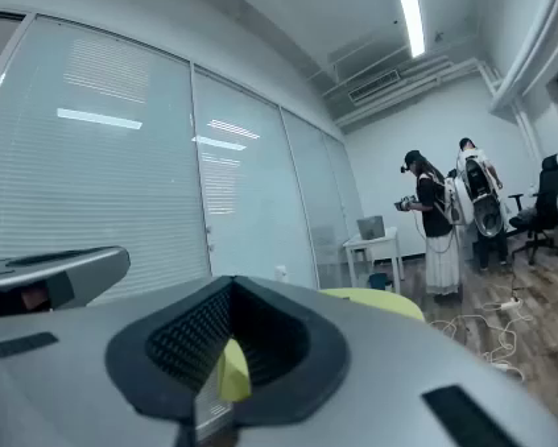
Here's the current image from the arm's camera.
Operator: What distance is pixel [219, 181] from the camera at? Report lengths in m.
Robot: Maybe 1.09 meters.
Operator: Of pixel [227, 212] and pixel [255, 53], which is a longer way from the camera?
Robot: It would be pixel [255, 53].
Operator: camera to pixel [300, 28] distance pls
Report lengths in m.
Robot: I'd estimate 1.71 meters.
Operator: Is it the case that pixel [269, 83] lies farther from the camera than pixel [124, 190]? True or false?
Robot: true
